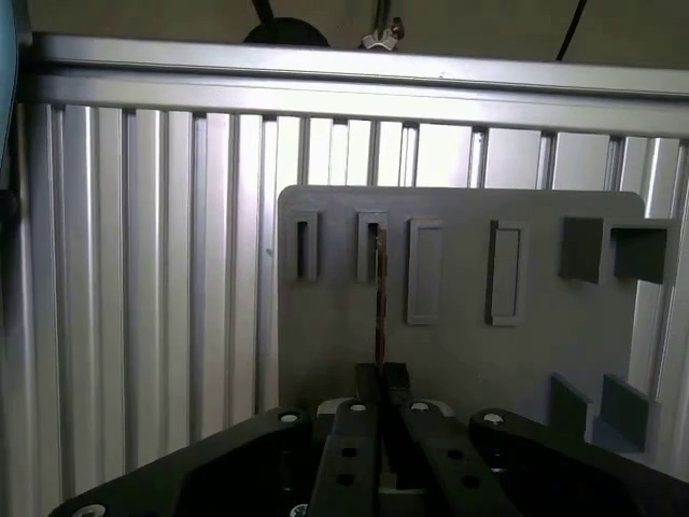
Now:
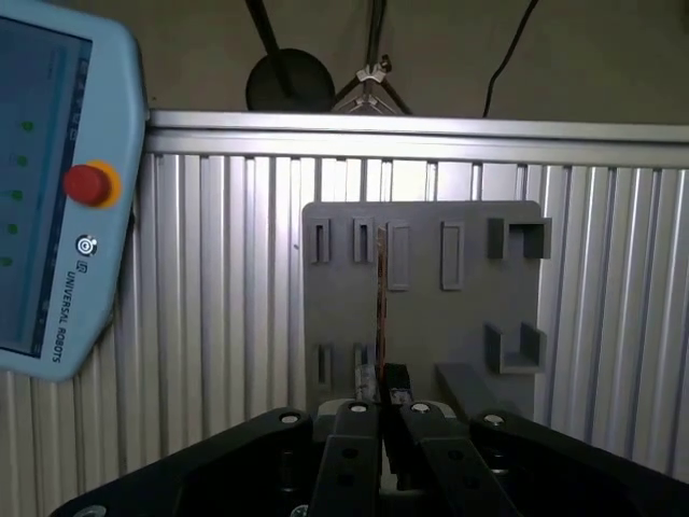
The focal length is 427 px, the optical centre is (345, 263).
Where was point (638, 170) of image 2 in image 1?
out of view
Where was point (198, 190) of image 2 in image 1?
[120, 162]
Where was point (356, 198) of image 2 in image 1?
[362, 180]
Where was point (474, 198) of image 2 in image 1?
[541, 185]
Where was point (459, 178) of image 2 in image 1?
[519, 153]
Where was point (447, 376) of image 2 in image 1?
hidden
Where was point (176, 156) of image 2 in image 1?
[85, 109]
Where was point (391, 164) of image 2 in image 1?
[417, 129]
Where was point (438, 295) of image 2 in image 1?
[483, 331]
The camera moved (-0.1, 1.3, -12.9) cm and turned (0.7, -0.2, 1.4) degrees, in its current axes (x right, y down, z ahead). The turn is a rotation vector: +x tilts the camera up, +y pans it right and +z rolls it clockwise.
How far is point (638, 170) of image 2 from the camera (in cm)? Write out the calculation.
In image 1: out of view, so can't triangulate
Depth by eye ≈ 36.9 cm
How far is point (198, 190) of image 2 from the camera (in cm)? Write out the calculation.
In image 1: (120, 162)
Lens distortion: small
With the camera's turn undone = (120, 162) rotated by (-0.7, 0.2, -1.4) degrees = (120, 173)
Parallax in x = 120 − 198 = -78 px
Pixels from centre = 120 − 345 = -225 px
Depth = (focal length × move right − pixels from centre × move ahead) ÷ parallax = (427 × (-0.1) − (-225) × (-12.9)) ÷ (-78) = (-42.7 − 2902.5) ÷ (-78) = -2945.2 ÷ (-78) = 37.8 cm
